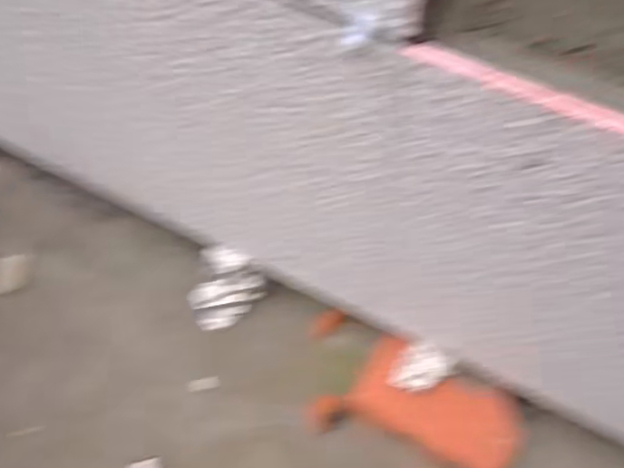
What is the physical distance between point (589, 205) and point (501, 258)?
0.077 m

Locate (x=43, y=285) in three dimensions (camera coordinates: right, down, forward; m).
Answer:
(-0.266, 0.051, 0.654)

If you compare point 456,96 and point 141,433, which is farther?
point 141,433

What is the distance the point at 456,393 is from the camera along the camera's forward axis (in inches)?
21.30

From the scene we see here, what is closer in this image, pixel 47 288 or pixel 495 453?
pixel 495 453

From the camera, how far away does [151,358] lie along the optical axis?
0.616 metres

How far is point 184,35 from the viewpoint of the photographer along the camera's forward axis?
14.87 inches

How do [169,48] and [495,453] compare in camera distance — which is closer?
[169,48]

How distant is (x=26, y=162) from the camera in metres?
0.675

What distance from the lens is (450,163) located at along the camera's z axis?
356 mm

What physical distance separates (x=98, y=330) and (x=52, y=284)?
2.81 inches

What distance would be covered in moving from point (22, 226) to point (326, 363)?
0.343m

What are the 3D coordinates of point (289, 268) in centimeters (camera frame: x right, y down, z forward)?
(-1.9, 2.9, 56.7)

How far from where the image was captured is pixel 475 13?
302 mm

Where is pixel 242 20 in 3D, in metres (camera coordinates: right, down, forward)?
(-0.036, -0.112, 0.344)

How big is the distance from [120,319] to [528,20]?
0.476 metres

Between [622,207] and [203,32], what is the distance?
23.6 cm

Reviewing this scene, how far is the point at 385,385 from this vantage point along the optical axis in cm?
55.1

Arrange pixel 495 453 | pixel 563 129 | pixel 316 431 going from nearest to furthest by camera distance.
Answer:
pixel 563 129
pixel 495 453
pixel 316 431

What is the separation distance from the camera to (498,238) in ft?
1.249

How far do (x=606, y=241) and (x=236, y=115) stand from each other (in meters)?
0.228

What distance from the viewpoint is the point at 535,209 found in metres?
0.348

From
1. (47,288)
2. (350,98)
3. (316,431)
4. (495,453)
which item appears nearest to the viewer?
(350,98)
